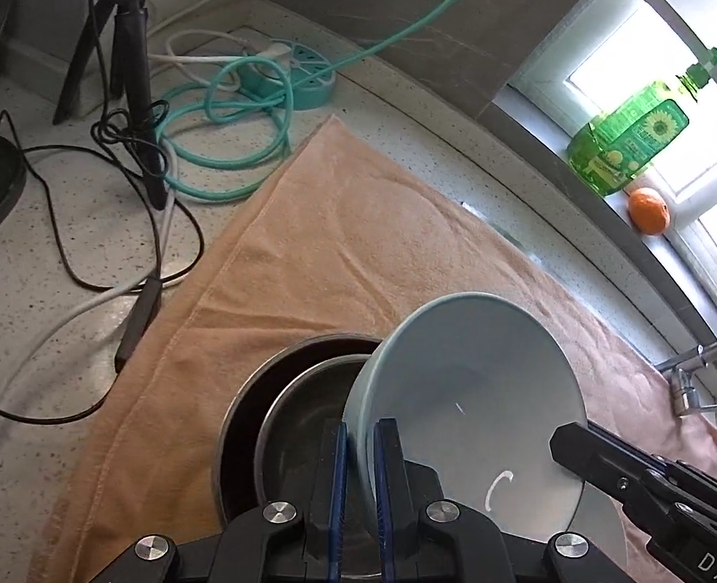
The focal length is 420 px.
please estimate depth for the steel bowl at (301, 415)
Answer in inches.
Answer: 7.2 inches.
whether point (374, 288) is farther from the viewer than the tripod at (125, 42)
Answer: Yes.
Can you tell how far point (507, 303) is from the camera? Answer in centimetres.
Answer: Estimated at 15.7 centimetres.
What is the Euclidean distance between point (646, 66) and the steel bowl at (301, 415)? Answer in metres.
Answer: Roughly 0.672 metres in a straight line.
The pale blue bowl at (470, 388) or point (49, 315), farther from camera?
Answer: Point (49, 315) is further away.
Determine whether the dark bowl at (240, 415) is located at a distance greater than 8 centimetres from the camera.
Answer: Yes.
